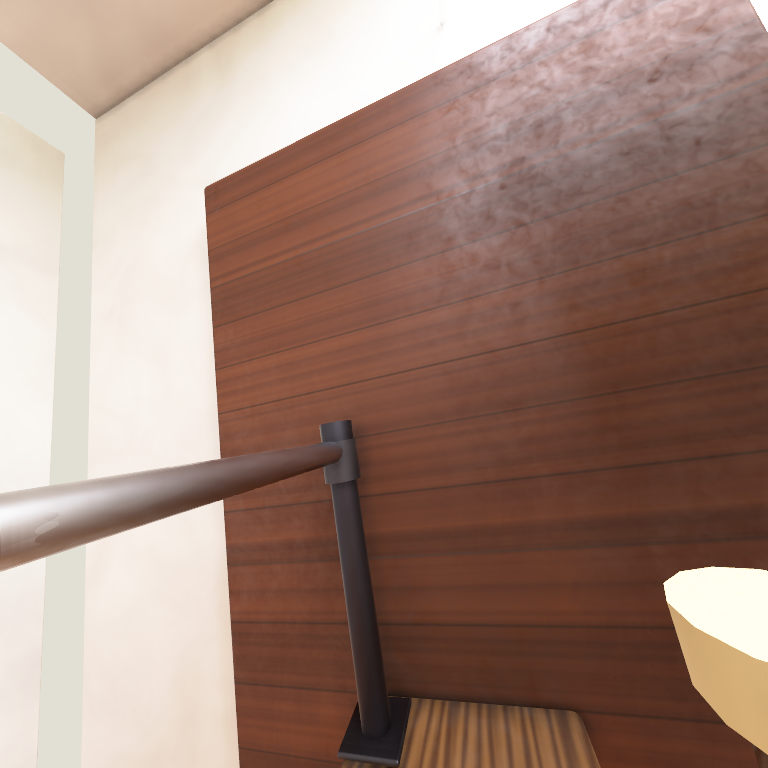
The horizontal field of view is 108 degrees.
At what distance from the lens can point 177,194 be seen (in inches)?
42.35

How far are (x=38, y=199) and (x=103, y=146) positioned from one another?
1.311 ft

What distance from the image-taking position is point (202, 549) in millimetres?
838

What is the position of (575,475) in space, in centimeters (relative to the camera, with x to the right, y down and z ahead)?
(36.0, 17.2, 52.0)

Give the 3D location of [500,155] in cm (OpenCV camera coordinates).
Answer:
(26.9, -52.7, 63.8)

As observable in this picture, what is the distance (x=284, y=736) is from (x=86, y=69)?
238.9 centimetres

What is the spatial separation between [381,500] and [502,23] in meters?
1.319

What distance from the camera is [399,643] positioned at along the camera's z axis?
57.0cm

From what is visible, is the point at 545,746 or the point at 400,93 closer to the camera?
the point at 545,746

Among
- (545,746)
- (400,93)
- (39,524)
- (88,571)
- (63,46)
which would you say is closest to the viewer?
(39,524)

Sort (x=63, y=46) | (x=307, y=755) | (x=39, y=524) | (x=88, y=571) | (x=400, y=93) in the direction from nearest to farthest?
(x=39, y=524) → (x=307, y=755) → (x=400, y=93) → (x=88, y=571) → (x=63, y=46)

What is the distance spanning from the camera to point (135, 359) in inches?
40.43

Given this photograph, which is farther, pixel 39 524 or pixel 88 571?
pixel 88 571

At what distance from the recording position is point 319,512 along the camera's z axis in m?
0.655

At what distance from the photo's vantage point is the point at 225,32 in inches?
44.01

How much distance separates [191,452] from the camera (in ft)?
2.941

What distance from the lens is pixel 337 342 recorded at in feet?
2.291

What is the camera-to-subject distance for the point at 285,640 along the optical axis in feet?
2.100

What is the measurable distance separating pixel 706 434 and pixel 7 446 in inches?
81.58

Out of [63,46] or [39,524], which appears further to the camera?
[63,46]

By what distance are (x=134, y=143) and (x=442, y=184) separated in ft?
4.740

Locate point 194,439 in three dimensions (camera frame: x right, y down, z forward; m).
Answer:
(-0.616, 0.180, 0.900)

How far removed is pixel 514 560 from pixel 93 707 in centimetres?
140.8
